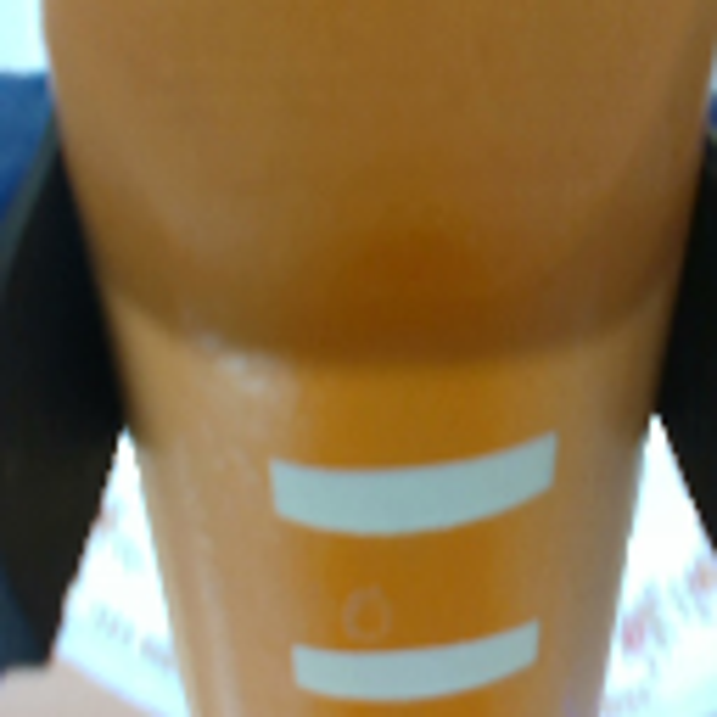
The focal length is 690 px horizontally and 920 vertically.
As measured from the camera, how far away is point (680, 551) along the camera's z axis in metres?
0.170

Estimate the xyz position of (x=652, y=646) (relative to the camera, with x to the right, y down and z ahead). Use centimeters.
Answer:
(7.5, 5.6, 18.0)

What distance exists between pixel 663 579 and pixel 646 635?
1.4 cm

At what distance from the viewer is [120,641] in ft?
0.691

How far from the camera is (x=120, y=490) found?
0.179 metres

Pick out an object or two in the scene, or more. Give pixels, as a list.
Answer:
- bread (378, 338)

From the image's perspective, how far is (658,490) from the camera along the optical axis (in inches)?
6.52

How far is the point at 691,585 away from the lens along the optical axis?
0.172m

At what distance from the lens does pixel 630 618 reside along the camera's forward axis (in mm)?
179

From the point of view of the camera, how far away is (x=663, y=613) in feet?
0.579

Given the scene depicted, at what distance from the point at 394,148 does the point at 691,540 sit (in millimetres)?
138

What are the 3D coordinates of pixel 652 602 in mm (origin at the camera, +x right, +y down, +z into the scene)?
(74, 46, 176)

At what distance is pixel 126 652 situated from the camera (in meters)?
0.213
